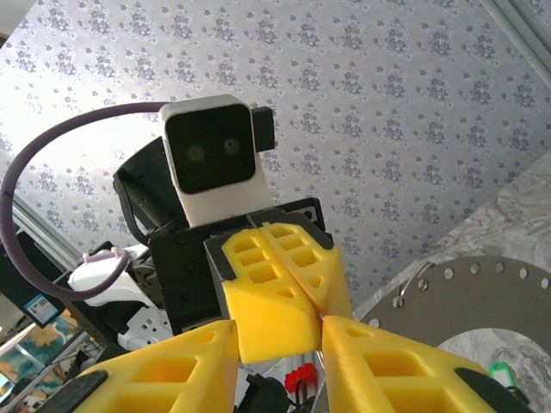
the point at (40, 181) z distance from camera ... 767 millimeters
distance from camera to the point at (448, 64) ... 673 millimeters
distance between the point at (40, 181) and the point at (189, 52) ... 455 millimeters
